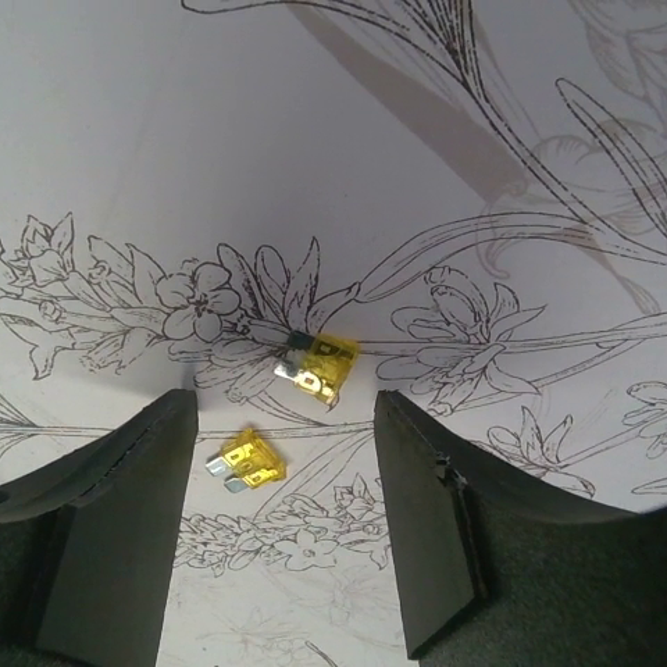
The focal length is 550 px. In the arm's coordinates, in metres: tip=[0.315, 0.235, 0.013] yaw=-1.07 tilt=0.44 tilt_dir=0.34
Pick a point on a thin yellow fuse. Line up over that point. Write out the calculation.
Thin yellow fuse: pixel (250, 464)
Where the gripper would land: (271, 395)
Error right in the image: about -0.007 m
Error up in the image: about -0.023 m
Image right, in the arm's axes = (cos(yaw), sin(yaw)) = (cos(-1.07), sin(-1.07)) = (0.480, -0.877)
Image up, in the arm's axes = (-sin(yaw), cos(yaw)) = (0.877, 0.480)
Move = error right * image right + error up * image up = -0.007 * (0.480, -0.877) + (-0.023) * (0.877, 0.480) = (-0.024, -0.005) m
New position = tip + move = (0.315, 0.235) + (-0.024, -0.005) = (0.291, 0.230) m
Length of the move = sqrt((-0.024)^2 + (-0.005)^2) = 0.025 m
Already lined up (within 0.02 m)? 0.025 >= 0.02, so no
